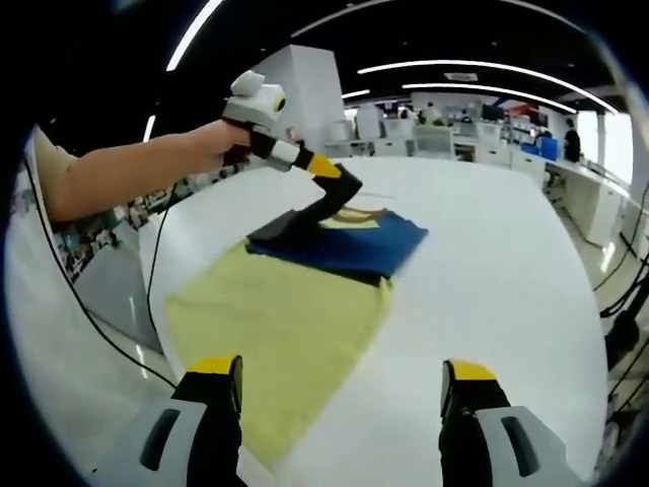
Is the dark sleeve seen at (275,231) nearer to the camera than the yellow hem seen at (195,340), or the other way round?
The yellow hem
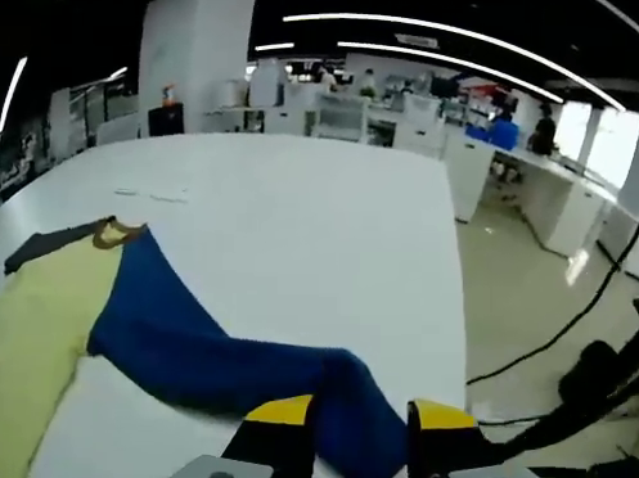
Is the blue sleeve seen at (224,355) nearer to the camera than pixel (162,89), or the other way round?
The blue sleeve seen at (224,355)
